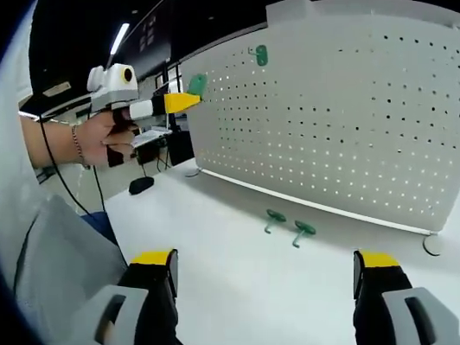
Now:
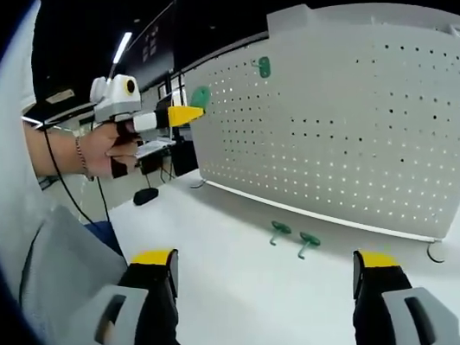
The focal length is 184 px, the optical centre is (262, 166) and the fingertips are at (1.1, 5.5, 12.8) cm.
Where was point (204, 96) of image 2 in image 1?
[201, 83]
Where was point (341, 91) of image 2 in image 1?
[339, 80]
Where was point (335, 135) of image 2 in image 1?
[331, 123]
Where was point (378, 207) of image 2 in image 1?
[374, 198]
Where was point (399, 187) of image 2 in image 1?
[395, 177]
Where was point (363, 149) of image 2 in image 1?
[360, 138]
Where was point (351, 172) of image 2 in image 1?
[347, 161]
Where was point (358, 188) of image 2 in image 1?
[354, 177]
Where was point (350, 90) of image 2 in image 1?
[348, 79]
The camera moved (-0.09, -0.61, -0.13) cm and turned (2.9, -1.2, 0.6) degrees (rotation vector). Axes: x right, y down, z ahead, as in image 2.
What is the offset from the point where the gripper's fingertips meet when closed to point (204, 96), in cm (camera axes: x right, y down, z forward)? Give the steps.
Same point in image 1: (201, 83)
Lens distortion: too large to triangulate
Depth by eye ~ 23.3 cm
Right of the camera ~ -8.1 cm
Down from the camera ~ -9.8 cm
From the fingertips = (right, down, depth) - fingertips = (-8.1, -9.8, 23.3) - (1.1, 5.5, 12.8) = (-9.2, -15.3, 10.5) cm
Between the fingers? no
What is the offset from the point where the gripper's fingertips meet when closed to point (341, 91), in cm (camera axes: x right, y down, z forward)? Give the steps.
Same point in image 1: (339, 80)
Lens distortion: too large to triangulate
Depth by eye ~ 26.1 cm
Right of the camera ~ 12.9 cm
Down from the camera ~ -12.3 cm
From the fingertips = (right, down, depth) - fingertips = (12.9, -12.3, 26.1) - (1.1, 5.5, 12.8) = (11.8, -17.8, 13.3) cm
Between the fingers? no
